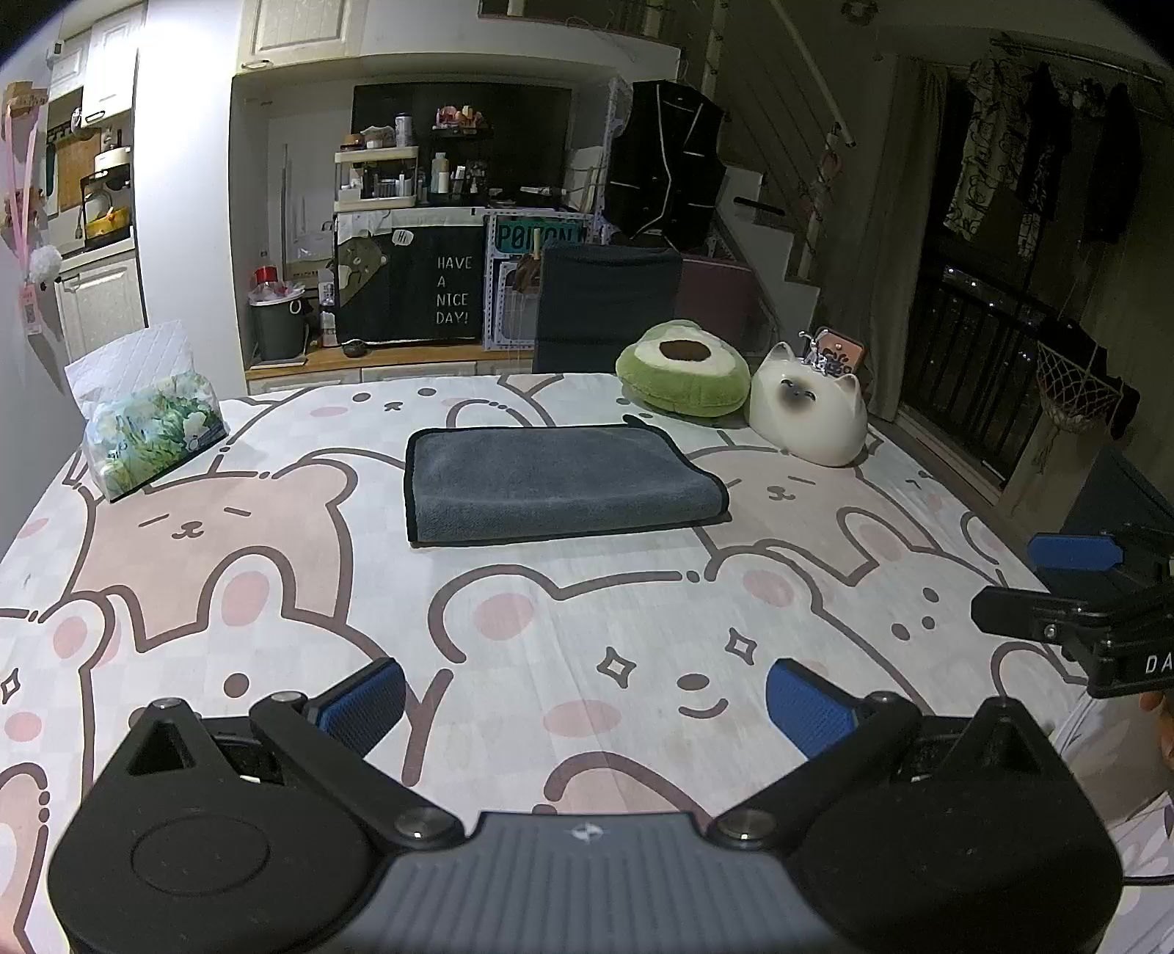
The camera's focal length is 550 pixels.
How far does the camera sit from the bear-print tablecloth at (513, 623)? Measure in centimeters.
39.9 centimeters

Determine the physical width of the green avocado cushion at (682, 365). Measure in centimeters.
17.3 centimeters

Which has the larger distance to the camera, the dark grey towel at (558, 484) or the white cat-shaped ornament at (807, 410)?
the white cat-shaped ornament

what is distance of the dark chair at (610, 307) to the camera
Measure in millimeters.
1322 millimeters

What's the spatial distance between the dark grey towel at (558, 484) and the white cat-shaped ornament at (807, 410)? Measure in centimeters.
33.4 centimeters

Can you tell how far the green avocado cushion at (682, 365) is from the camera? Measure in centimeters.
65.4 centimeters

